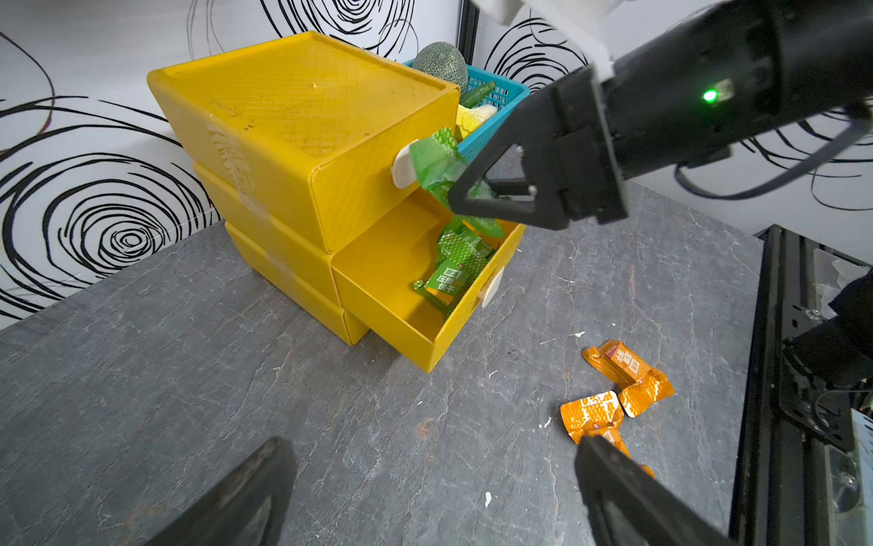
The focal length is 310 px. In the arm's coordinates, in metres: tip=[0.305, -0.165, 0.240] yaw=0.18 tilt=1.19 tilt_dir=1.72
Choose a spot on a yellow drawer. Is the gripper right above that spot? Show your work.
Yellow drawer: pixel (295, 114)
Where the gripper would land: (412, 520)
Offset right in the picture ≈ -0.110 m
Offset up in the picture ≈ 0.227 m
Picture right, in the arm's axes = (cos(yaw), sin(yaw)) = (cos(0.18), sin(0.18)) = (0.984, 0.179)
Picture up, in the arm's axes = (-sin(yaw), cos(yaw)) = (-0.179, 0.984)
Move = offset right × picture right + offset up × picture up = -0.110 × (0.984, 0.179) + 0.227 × (-0.179, 0.984) = (-0.149, 0.204) m
Target = tip + move = (0.305, -0.165) + (-0.149, 0.204) = (0.156, 0.039) m
Length of the move = √((-0.149)² + 0.204²) = 0.253 m
Lined up (within 0.02 m)? 0.253 ≥ 0.02, so no
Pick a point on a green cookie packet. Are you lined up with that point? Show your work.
Green cookie packet: pixel (438, 160)
Where the gripper would land: (412, 520)
Offset right in the picture ≈ 0.004 m
Offset up in the picture ≈ 0.167 m
Picture right, in the arm's axes = (cos(yaw), sin(yaw)) = (cos(0.18), sin(0.18)) = (0.984, 0.179)
Picture up, in the arm's axes = (-sin(yaw), cos(yaw)) = (-0.179, 0.984)
Move = offset right × picture right + offset up × picture up = 0.004 × (0.984, 0.179) + 0.167 × (-0.179, 0.984) = (-0.026, 0.165) m
Target = tip + move = (0.305, -0.165) + (-0.026, 0.165) = (0.279, 0.000) m
Length of the move = √((-0.026)² + 0.165²) = 0.167 m
Lined up (within 0.02 m)? 0.167 ≥ 0.02, so no
